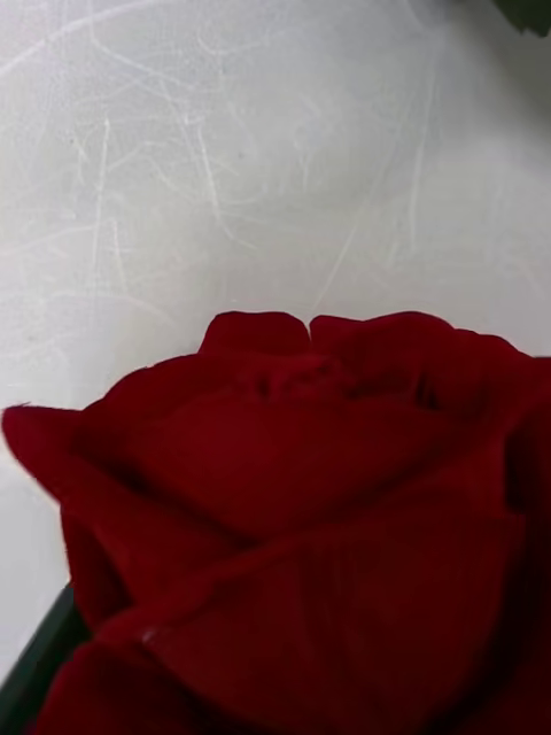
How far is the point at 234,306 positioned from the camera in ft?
0.334

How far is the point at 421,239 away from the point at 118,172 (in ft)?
0.228

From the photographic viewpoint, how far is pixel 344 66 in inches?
3.75

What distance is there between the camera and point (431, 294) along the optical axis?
0.097 metres

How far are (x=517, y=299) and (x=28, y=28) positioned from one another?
0.125 metres

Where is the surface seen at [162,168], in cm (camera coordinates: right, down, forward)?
(-2.5, -4.5, 10.1)

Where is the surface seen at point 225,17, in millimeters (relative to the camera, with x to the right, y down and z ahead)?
(-10, -76, 97)

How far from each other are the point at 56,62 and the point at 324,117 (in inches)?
2.45

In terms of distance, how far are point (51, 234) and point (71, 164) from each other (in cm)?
1.7

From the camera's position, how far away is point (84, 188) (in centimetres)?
10.3

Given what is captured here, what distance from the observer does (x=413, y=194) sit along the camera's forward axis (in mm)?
96

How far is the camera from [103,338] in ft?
0.346

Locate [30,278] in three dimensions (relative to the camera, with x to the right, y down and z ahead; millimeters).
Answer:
(-57, -21, 106)

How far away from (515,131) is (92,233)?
9.5 cm

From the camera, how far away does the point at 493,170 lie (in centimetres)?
9.4

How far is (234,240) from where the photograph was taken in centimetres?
10.1

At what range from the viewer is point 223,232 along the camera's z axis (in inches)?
3.97

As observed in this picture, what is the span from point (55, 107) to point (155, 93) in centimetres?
2.4
